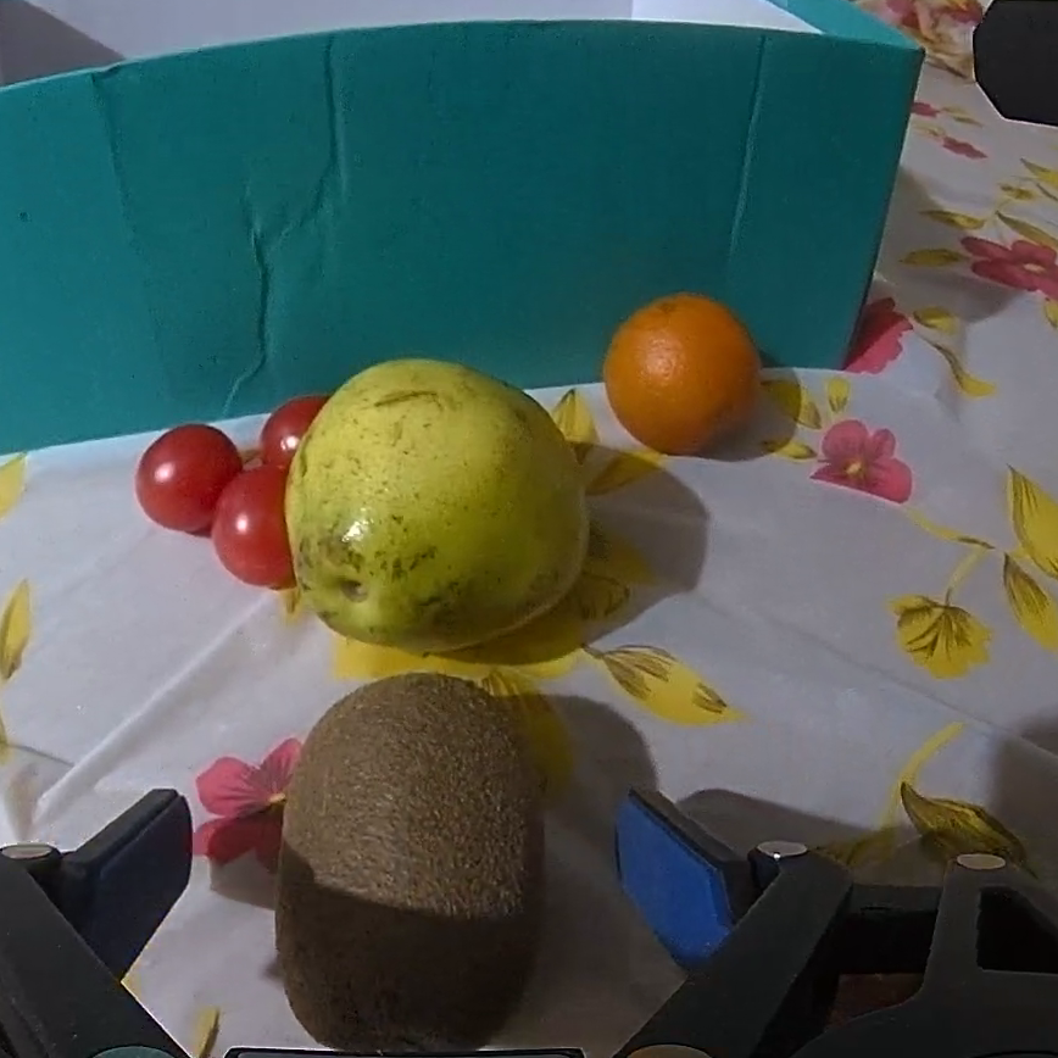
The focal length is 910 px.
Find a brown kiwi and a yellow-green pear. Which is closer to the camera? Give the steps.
Brown kiwi: at (411, 853), depth ≈ 11.5 cm
Yellow-green pear: at (435, 506), depth ≈ 15.5 cm
Comparison: 11.5 < 15.5
Closer: brown kiwi
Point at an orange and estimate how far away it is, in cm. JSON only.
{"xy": [681, 374], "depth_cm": 21.0}
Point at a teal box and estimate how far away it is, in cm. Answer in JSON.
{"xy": [350, 244], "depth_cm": 20.4}
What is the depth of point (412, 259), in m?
0.209
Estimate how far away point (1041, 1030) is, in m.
0.056
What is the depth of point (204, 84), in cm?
16.7
